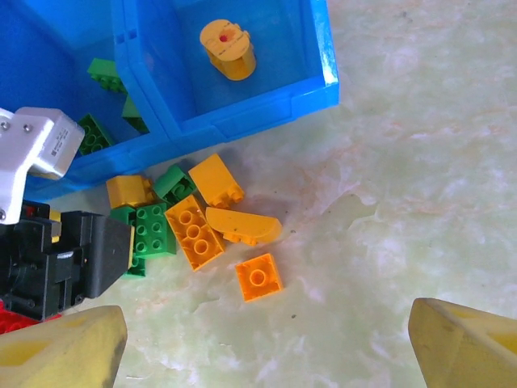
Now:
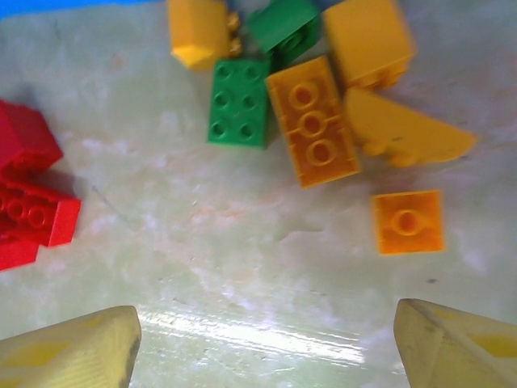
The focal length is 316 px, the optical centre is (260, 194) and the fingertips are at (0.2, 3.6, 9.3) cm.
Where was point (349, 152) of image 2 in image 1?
[215, 242]
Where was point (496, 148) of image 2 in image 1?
[309, 222]
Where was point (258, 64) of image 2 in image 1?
[160, 205]
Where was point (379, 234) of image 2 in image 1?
[242, 288]
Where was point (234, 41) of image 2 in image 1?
[148, 195]
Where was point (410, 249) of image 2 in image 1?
[262, 293]
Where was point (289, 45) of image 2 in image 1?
[178, 191]
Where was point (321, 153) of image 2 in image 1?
[202, 246]
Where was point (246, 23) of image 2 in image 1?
[154, 183]
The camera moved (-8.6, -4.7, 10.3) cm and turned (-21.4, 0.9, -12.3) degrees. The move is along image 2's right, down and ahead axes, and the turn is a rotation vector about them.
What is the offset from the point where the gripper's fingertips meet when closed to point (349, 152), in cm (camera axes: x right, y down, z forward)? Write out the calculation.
In image 1: (215, 242)
Lens distortion: small
Corrected for the turn = (215, 242) rotated by (21.4, -0.9, 12.3) degrees = (213, 112)
Shift in x = 213 − 349 = -136 px
Pixels from centre = 213 − 260 = -47 px
Depth = (focal length × move right − pixels from centre × move ahead) / shift = (316 × (-8.6) − (-47) × 10.3) / (-136) = (-2717.6 − (-484.1)) / (-136) = -2233.5 / (-136) = 16.4 cm
Right of the camera = (x − centre x) × depth / focal length = (349 − 260) × 16.4 / 316 = 4.6 cm
Down from the camera = (y − centre y) × depth / focal length = (152 − 194) × 16.4 / 316 = -2.2 cm
From the fingertips = (right, down, depth) − fingertips = (4.6, -2.2, 16.4) − (0.2, 3.6, 9.3) = (4.4, -5.8, 7.1) cm
Is that point where the fingertips would close? no
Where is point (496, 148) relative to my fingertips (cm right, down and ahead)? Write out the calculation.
In image 1: (309, 222)
Lens distortion: small
Corrected for the turn = (309, 222) rotated by (21.4, -0.9, 12.3) degrees = (311, 112)
Shift in x = 311 − 496 = -185 px
Pixels from centre = 311 − 260 = 51 px
Depth = (focal length × move right − pixels from centre × move ahead) / shift = (316 × (-8.6) − 51 × 10.3) / (-185) = (-2717.6 − 525.3) / (-185) = -3242.9 / (-185) = 17.5 cm
Right of the camera ≈ 13.3 cm
Down from the camera ≈ -2.6 cm
From the fingertips = (right, down, depth) − fingertips = (13.3, -2.6, 17.5) − (0.2, 3.6, 9.3) = (13.1, -6.2, 8.2) cm
Is that point where the fingertips would close? no
